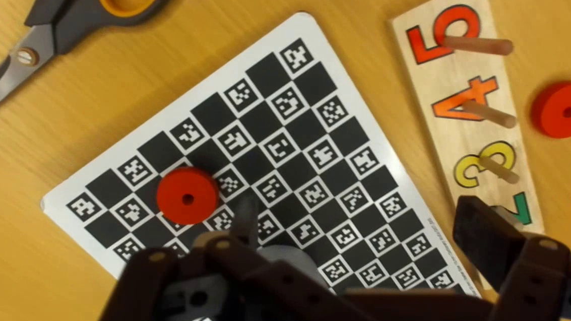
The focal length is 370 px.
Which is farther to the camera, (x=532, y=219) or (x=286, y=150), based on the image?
(x=532, y=219)

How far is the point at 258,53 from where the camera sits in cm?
20.9

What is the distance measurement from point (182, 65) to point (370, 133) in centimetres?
12.1

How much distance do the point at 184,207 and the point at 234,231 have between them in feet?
0.337

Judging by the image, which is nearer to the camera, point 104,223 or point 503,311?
point 503,311

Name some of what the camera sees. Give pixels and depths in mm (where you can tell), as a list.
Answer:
- checkered board (287, 124): 224 mm
- numbered peg strip (462, 134): 235 mm
- red ring (173, 195)

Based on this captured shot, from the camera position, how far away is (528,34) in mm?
225

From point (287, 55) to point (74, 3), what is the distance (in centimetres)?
11.5

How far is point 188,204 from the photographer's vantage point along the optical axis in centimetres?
22.1

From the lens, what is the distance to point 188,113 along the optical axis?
21.4 cm

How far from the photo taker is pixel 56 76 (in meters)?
0.213

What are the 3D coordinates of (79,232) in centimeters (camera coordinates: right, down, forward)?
(-12.7, 4.4, 22.9)

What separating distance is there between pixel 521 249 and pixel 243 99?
0.155 metres

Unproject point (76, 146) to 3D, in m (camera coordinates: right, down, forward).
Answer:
(-0.128, -0.009, 0.228)

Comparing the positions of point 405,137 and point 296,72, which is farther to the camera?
point 405,137

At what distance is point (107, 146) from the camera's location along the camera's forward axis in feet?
0.751

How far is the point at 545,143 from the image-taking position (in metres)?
0.251

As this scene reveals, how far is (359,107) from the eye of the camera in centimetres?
22.6
